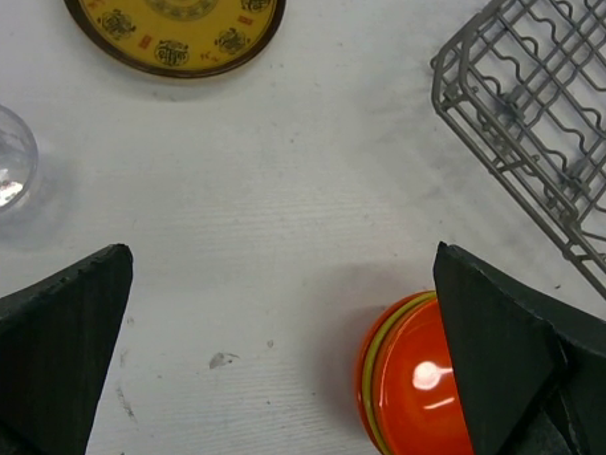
gripper needs to line up with the orange bowl at (x=418, y=409) — move left or right?
right
If the gripper moves 0.017 m forward, will its fingertips overshoot the orange bowl at (x=418, y=409)? Reply YES or NO.
NO.
